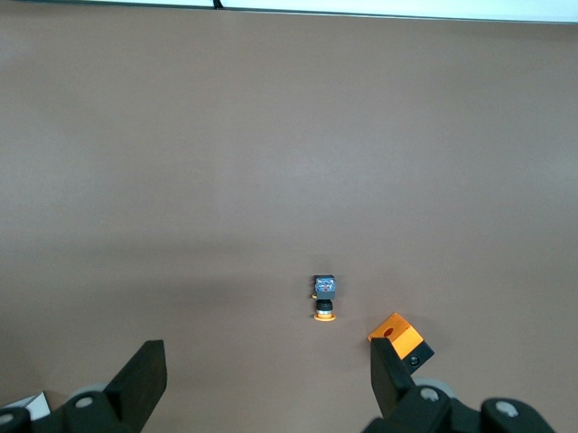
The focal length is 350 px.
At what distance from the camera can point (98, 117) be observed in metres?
0.594

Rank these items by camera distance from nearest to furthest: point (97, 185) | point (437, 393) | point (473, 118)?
point (437, 393)
point (97, 185)
point (473, 118)

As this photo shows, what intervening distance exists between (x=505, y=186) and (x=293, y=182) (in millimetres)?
398

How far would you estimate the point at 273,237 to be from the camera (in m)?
0.625

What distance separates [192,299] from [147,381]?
51.1 cm

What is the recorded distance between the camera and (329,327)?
64.0 centimetres

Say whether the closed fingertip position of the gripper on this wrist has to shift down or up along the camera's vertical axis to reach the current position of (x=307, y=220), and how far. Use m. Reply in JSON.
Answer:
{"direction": "up", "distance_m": 0.055}

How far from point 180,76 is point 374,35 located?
0.349m

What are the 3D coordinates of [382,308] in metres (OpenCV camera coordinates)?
(0.169, 0.167, 0.646)

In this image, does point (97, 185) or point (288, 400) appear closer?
point (97, 185)

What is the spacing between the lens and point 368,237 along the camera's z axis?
0.637 meters

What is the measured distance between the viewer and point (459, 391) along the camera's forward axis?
66.5cm

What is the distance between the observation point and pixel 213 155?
0.610 meters

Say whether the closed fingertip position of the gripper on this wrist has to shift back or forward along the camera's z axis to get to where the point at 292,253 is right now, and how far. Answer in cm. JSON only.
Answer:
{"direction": "forward", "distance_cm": 46.5}

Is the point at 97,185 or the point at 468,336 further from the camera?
the point at 468,336

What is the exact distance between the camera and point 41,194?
593mm

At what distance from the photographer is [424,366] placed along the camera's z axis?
0.658 m

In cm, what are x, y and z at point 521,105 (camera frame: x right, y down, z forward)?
(42.7, -20.9, 64.1)

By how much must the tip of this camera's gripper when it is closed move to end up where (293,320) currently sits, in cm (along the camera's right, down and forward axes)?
(1.6, 12.7, 47.1)

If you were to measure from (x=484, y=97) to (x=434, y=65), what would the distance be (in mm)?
111

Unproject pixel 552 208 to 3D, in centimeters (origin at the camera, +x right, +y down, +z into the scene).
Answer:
(49.5, -1.7, 65.7)

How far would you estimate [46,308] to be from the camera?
60.2 cm

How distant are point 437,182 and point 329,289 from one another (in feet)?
0.914

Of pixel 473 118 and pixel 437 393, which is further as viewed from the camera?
pixel 473 118

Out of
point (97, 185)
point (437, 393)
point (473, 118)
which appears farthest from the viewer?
point (473, 118)

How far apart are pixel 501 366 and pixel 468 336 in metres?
0.094

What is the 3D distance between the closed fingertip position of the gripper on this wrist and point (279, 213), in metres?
0.465
